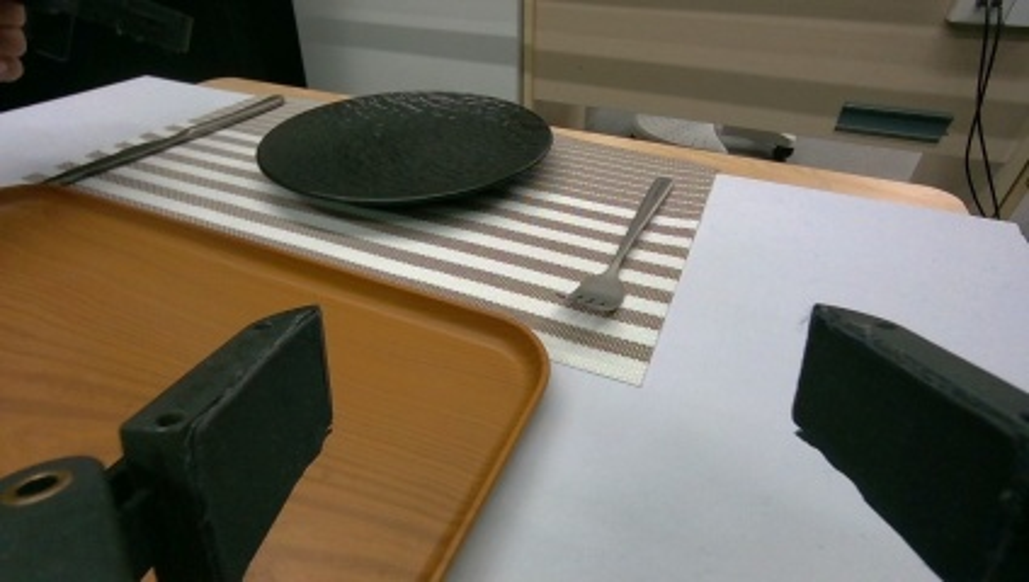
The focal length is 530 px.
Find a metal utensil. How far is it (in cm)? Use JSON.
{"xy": [129, 153], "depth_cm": 40.6}
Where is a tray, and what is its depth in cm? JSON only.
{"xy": [134, 287], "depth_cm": 26.4}
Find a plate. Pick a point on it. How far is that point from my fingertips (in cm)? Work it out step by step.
Where the fingertips would meet: at (555, 321), depth ≈ 11.2 cm
Plate: at (387, 149), depth ≈ 39.4 cm
Forward = object depth - fingertip depth = 39.4 - 11.2 = 28.2 cm
Right of the fingertips ≈ -10.3 cm
Down from the fingertips ≈ -11.2 cm
Distance = √(forward² + right² + down²) = √(28.2² + (-10.3)² + (-11.2)²) = 32.0 cm
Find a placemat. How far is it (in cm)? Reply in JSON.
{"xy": [501, 248], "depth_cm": 30.3}
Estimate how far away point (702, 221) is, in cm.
33.0
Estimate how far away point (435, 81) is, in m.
1.57
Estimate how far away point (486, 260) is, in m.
0.29
